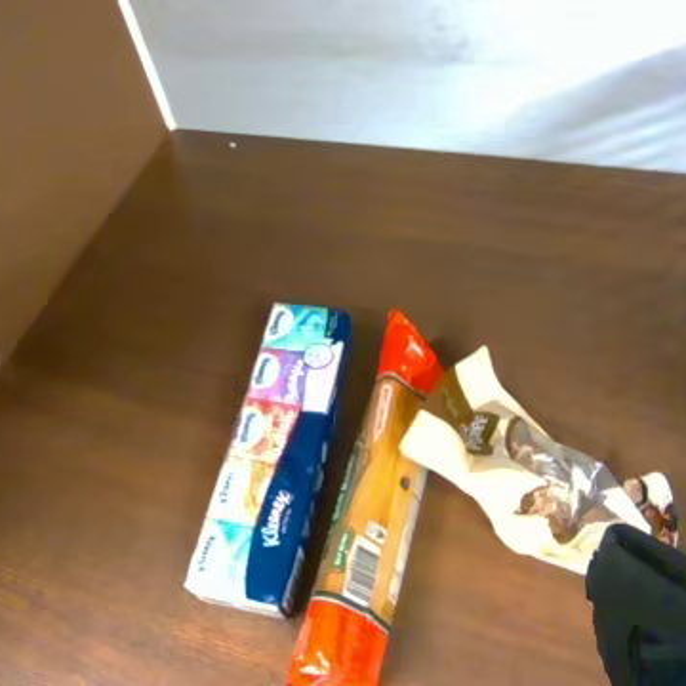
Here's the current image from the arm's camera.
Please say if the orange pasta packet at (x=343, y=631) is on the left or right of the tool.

Right

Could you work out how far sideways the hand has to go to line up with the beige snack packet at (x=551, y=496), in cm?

Right: 19.2 centimeters

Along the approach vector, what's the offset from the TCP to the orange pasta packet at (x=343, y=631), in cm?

21.1 centimeters

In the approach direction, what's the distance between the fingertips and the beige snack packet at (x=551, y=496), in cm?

29.1 centimeters

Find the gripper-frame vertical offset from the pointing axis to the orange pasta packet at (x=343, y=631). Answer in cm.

Down: 27.7 centimeters

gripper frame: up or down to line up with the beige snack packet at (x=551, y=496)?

Down

